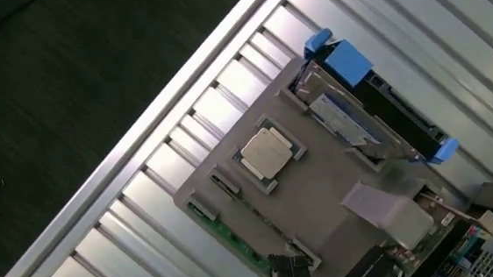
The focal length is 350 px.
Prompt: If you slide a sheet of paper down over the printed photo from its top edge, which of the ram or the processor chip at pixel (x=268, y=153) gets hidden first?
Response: the processor chip

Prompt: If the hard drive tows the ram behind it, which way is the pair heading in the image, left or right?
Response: right

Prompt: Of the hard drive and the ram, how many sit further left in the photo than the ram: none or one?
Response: none

